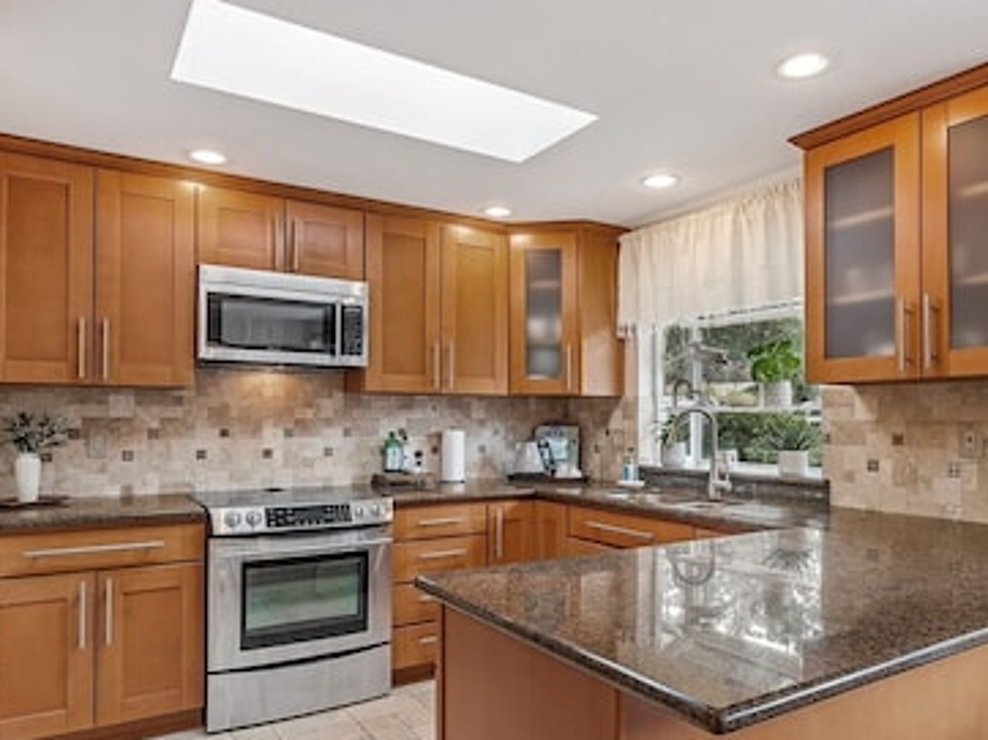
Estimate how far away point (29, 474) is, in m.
3.100
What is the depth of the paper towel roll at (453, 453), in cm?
425.0
